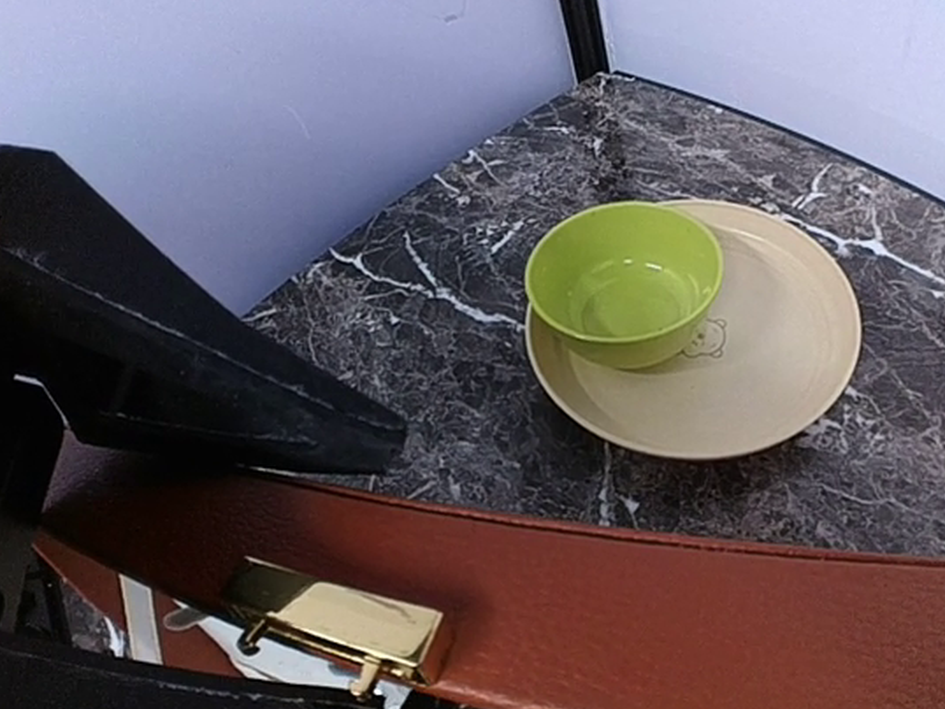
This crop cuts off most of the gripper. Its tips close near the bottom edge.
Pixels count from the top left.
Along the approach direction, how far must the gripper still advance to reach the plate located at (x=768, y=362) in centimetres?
About 24.1 cm.

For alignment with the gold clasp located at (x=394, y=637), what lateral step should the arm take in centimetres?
Left 1.5 cm.

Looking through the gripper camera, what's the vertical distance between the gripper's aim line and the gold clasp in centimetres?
Up 3.1 cm.

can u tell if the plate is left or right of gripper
Right.

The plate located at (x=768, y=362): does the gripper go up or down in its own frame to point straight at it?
Down.

